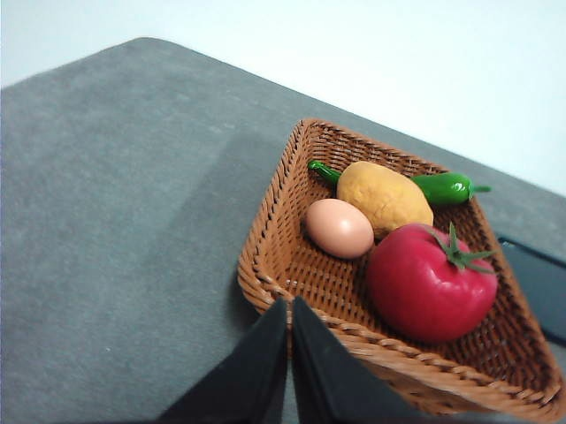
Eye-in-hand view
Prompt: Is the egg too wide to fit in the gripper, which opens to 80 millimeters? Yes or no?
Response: No.

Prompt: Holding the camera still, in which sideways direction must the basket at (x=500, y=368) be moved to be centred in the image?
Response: Left.

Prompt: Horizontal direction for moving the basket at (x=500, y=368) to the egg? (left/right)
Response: Left.

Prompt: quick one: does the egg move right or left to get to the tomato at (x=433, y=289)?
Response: Right.

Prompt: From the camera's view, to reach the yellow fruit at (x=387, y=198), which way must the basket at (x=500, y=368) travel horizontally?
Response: Left.

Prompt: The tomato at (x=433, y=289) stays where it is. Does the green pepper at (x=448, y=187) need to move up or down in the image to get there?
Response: Down.

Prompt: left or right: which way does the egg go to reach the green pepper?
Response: Right.

